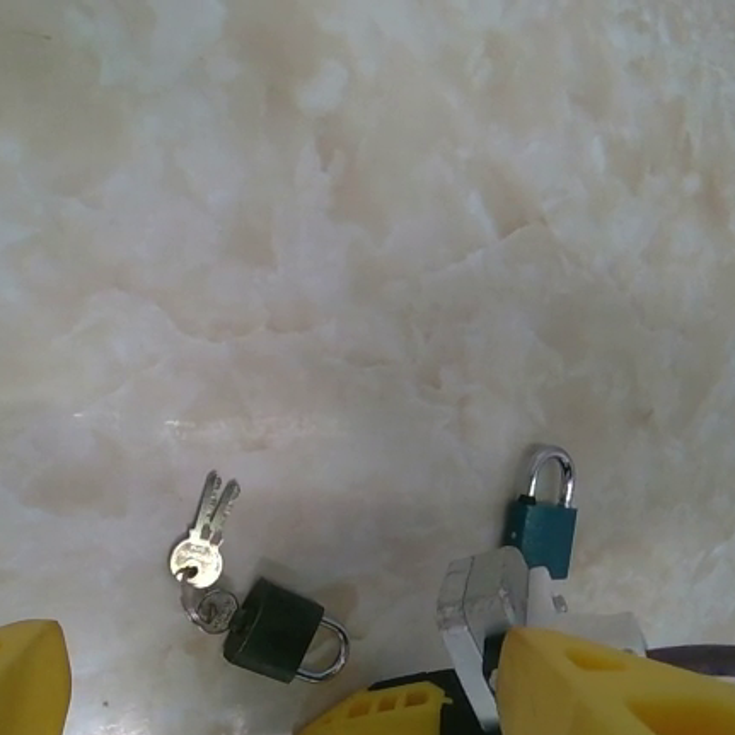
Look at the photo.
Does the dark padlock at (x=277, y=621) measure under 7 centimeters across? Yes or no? Yes.
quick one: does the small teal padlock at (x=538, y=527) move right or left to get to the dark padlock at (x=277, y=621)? Left.
